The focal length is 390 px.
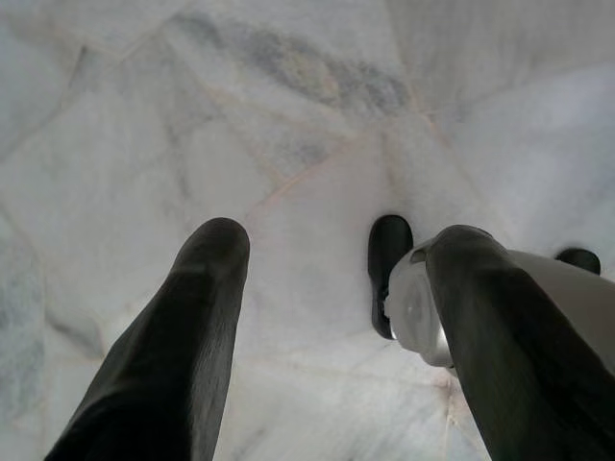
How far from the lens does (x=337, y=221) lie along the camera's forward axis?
63.1cm

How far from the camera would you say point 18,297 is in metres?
0.652

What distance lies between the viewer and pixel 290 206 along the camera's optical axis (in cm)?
63.1

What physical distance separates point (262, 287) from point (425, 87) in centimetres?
41.1

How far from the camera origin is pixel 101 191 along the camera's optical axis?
0.643 metres

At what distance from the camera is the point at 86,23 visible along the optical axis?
2.038 feet

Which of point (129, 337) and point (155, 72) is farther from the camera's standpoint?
point (155, 72)

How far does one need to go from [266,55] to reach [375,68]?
17.2 centimetres

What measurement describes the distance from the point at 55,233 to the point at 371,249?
52.4 centimetres

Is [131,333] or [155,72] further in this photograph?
[155,72]

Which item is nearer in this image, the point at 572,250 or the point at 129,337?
the point at 129,337

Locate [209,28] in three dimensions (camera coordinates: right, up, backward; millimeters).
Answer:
(-160, 316, -617)

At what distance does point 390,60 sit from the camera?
2.013 ft

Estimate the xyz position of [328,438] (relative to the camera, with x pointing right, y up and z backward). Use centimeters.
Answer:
(2.9, -35.6, -65.7)

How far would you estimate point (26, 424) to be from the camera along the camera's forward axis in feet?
2.196

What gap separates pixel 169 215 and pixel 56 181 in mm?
197

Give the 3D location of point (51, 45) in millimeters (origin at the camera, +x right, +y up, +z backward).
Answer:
(-417, 292, -625)

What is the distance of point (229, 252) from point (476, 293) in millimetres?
54

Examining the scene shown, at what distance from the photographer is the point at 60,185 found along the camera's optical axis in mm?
643

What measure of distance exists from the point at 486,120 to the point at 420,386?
0.444 metres

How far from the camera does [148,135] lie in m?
0.633
